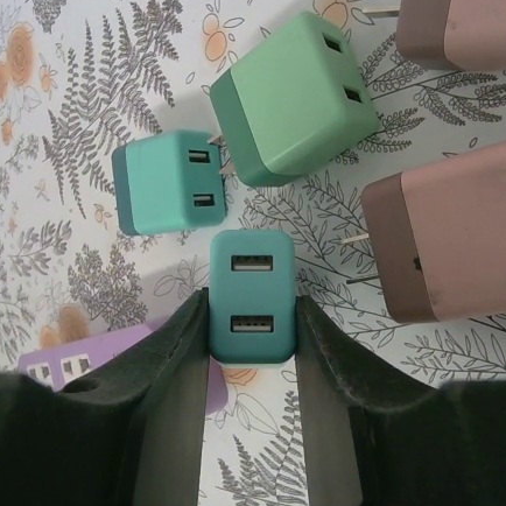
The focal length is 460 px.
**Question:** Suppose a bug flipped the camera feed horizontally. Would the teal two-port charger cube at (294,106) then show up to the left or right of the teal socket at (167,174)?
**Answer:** left

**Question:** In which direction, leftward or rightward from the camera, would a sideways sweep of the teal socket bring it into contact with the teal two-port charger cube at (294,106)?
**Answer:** rightward

